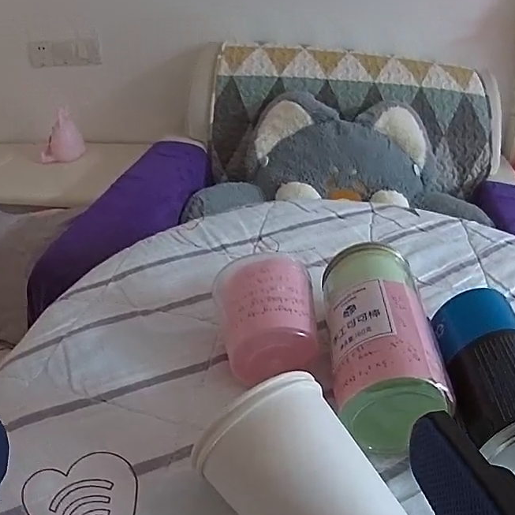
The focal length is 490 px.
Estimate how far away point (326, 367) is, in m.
0.298
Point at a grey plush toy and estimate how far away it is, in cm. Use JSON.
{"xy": [301, 153], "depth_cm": 94.2}
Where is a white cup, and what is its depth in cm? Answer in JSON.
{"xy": [279, 455], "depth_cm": 18.9}
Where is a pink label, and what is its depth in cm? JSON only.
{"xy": [380, 338], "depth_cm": 24.4}
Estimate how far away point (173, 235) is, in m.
0.459
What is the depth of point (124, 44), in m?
1.241
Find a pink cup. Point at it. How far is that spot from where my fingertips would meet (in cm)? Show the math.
Where the fingertips would meet: pixel (203, 402), depth: about 13.1 cm
Pink cup: pixel (262, 295), depth: about 29.0 cm
Forward = object depth - fingertip depth = 29.0 - 13.1 = 15.9 cm
Right of the fingertips: about 3.5 cm
Down from the fingertips: about -2.3 cm
Total distance = sqrt(forward^2 + right^2 + down^2) = sqrt(15.9^2 + 3.5^2 + (-2.3)^2) = 16.4 cm
